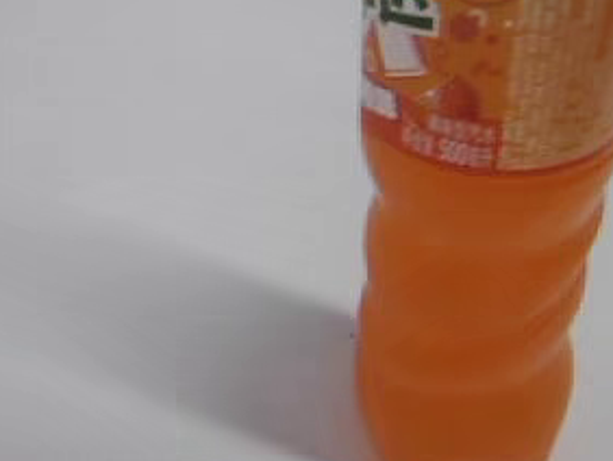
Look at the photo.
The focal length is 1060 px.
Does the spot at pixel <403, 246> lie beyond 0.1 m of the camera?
yes
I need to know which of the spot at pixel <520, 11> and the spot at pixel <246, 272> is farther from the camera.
the spot at pixel <246, 272>
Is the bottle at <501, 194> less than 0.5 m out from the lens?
yes
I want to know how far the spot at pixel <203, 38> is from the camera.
0.506 m
